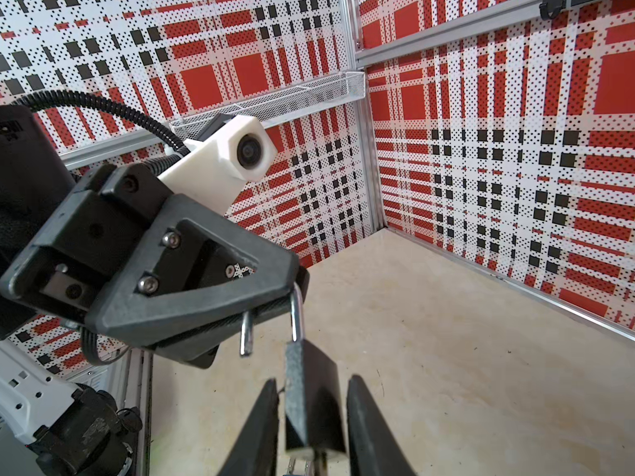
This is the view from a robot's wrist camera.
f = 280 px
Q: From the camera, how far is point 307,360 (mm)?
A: roughly 86 mm
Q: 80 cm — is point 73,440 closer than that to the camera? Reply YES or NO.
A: YES
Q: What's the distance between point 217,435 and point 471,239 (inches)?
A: roughly 25.8 in
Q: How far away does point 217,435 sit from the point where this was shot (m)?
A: roughly 0.450 m
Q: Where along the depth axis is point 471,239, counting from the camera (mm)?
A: roughly 687 mm
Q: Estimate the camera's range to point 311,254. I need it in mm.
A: roughly 875 mm
